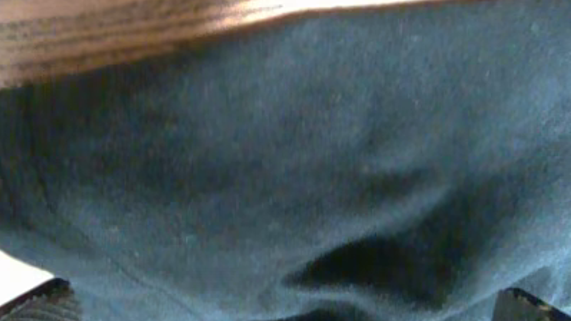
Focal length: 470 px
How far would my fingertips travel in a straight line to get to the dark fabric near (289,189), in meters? 0.036
